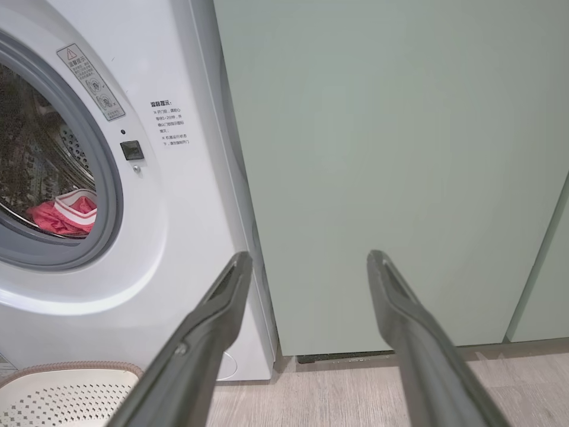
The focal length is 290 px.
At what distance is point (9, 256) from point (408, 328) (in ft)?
2.108

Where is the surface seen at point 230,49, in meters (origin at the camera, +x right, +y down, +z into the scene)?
(-0.056, -0.171, 0.322)

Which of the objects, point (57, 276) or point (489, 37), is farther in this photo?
point (57, 276)

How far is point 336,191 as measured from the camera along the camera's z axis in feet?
1.268

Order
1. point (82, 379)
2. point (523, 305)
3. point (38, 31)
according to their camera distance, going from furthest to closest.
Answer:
point (82, 379) > point (523, 305) > point (38, 31)

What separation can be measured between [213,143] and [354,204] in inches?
7.74

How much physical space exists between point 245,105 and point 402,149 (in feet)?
0.643

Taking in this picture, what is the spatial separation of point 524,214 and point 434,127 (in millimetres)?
197

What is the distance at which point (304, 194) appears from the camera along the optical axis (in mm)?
391

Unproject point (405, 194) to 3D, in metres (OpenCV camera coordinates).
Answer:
(0.163, -0.026, 0.381)

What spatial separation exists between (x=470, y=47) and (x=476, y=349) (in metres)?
0.606

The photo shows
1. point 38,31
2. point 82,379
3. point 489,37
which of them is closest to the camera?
point 489,37

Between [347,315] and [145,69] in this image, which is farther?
[347,315]

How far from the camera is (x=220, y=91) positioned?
13.83 inches

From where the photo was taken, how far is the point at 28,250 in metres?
0.507

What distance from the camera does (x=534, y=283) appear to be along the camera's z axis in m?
0.435

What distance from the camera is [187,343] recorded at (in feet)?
0.233

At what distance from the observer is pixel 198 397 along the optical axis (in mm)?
62

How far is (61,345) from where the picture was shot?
56.3 centimetres

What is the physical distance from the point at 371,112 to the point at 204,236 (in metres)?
0.271

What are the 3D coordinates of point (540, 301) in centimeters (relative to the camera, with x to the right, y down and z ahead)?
(44.8, 15.2, 45.1)

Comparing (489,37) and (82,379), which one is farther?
(82,379)

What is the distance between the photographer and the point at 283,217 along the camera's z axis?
1.341 ft
